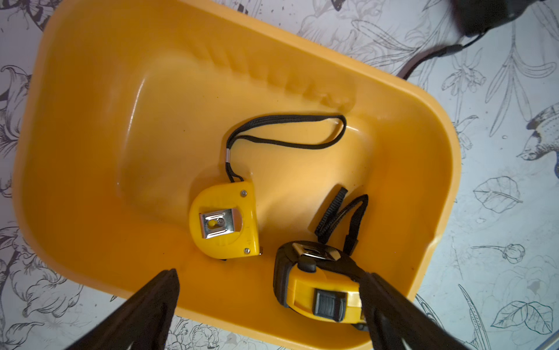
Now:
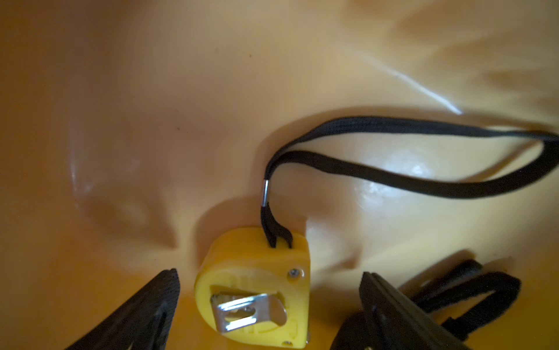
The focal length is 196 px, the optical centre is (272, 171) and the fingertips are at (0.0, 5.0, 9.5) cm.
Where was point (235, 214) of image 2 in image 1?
[212, 176]
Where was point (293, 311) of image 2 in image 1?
[246, 220]
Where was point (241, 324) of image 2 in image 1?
[217, 234]
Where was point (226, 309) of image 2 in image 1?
[208, 218]
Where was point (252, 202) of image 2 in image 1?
[221, 167]
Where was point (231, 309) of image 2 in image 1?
[211, 219]
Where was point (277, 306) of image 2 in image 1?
[237, 215]
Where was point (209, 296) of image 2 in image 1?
[198, 214]
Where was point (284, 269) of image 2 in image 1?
[238, 190]
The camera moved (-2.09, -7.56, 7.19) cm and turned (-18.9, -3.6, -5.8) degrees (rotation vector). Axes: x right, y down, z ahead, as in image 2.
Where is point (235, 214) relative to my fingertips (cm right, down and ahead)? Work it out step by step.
Match in image 1: (212, 176)
Lens distortion: small
Without the rotation = (212, 176) rotated by (18.9, 3.6, 5.8) degrees = (226, 104)
Shift in y = 104 - 214 = -110 px
Pixels from centre = 104 - 171 = -67 px
Depth = (focal length * move down - pixels from centre * move ahead) / shift = (196 * (-7.56) - (-67) * 7.19) / (-110) = (-1481.76 - (-481.73)) / (-110) = -1000.03 / (-110) = 9.1 cm
Right of the camera: about -1.7 cm
Down from the camera: about 1.8 cm
Offset = (right, down, depth) - fingertips = (-1.7, 1.8, 9.1) - (0.0, 5.0, 9.5) = (-1.7, -3.2, -0.4) cm
Between the fingers? no
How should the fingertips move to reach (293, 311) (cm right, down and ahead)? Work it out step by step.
Match in image 1: (246, 220)
Lens distortion: small
Without the rotation = (246, 220) rotated by (18.9, 3.6, 5.8) degrees = (258, 152)
Shift in y = 152 - 311 = -159 px
Pixels from centre = 152 - 171 = -19 px
Depth = (focal length * move down - pixels from centre * move ahead) / shift = (196 * (-7.56) - (-19) * 7.19) / (-159) = (-1481.76 - (-136.61)) / (-159) = -1345.15 / (-159) = 8.5 cm
Right of the camera: about 0.9 cm
Down from the camera: about 5.6 cm
Offset = (right, down, depth) - fingertips = (0.9, 5.6, 8.5) - (0.0, 5.0, 9.5) = (0.9, 0.6, -1.0) cm
Between the fingers? yes
